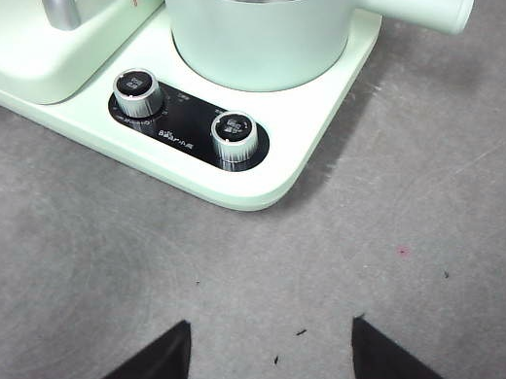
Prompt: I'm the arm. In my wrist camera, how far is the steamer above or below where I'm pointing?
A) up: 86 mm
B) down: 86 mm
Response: A

